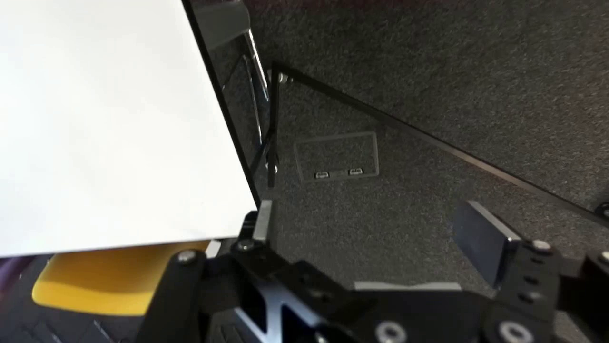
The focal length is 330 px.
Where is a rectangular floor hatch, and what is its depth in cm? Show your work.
Location: (337, 154)
Edge pixels: (296, 162), (378, 153)
Apparent size = sqrt((378 - 296)^2 + (162 - 153)^2) = 82 px
Real size ≈ 34.8 cm
Depth = focal length * real size / apparent size = 330 * 34.8 / 82 = 140.0 cm
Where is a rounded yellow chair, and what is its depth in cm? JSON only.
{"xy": [90, 286], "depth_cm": 86.3}
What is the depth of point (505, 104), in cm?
118.4
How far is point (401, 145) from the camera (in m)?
1.317
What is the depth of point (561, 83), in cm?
112.4
